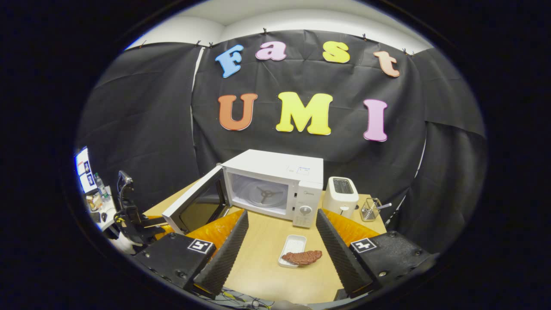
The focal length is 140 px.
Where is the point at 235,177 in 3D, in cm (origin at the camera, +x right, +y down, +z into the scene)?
(-19.6, 10.1, 61.2)

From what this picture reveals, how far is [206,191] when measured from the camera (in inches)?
17.00

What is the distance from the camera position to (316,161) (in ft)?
2.102

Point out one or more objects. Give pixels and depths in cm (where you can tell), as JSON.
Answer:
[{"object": "round knob", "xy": [305, 210], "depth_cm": 45.4}, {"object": "wooden bench", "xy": [267, 266]}, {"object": "turntable spider", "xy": [265, 193], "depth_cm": 68.0}, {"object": "small white rectangular tray", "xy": [294, 245], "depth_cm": 40.1}]

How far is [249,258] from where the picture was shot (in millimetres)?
339

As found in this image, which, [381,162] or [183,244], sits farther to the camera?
[381,162]

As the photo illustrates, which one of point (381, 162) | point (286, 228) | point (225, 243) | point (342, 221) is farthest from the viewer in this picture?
point (381, 162)

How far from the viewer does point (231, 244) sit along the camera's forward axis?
8.5 cm

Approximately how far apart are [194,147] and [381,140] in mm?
1489

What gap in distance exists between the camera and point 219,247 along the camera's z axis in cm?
7.4

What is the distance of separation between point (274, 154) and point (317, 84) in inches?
24.52

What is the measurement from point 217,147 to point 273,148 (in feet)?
1.547

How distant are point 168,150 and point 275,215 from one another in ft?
2.966

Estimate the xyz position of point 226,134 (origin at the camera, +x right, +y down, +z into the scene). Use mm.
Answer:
(-398, -210, 1002)

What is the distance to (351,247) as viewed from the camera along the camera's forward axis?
6.5 cm

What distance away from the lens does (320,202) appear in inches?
27.08

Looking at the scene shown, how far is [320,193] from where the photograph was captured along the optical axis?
421mm

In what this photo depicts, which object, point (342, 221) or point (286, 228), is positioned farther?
point (286, 228)
